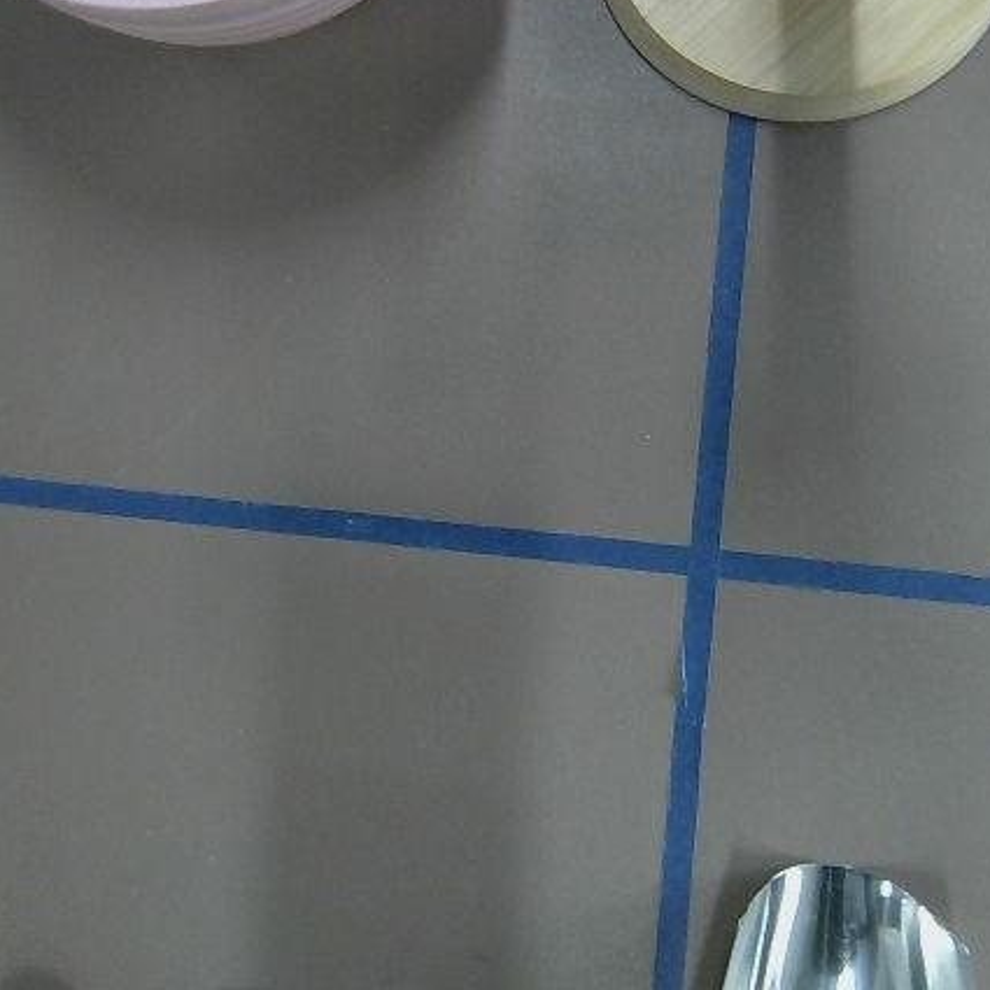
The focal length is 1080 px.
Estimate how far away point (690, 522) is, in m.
0.370
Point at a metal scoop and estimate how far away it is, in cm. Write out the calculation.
Position in the image: (830, 925)
Opposite edges: (739, 927), (942, 927)
Span in the image = 942 − 739 = 203 px
Real span ≈ 6.4 cm
Distance = focal length × real span / span in the image = 1080 × 6.4 / 203 = 34.0 cm
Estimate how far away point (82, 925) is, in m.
0.372
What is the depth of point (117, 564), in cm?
38.4
